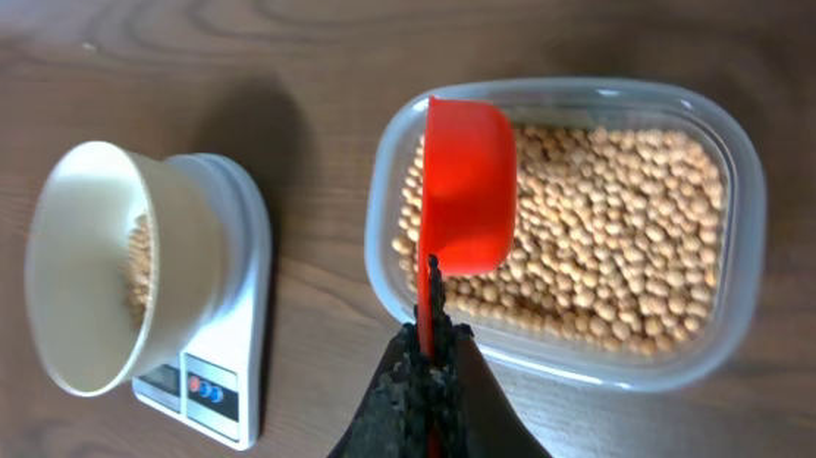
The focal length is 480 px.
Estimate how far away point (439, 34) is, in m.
0.309
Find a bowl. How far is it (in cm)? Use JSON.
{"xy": [107, 185], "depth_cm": 36.6}
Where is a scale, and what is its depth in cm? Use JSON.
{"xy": [203, 389], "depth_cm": 37.4}
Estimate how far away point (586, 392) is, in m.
0.248
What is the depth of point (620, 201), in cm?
20.7
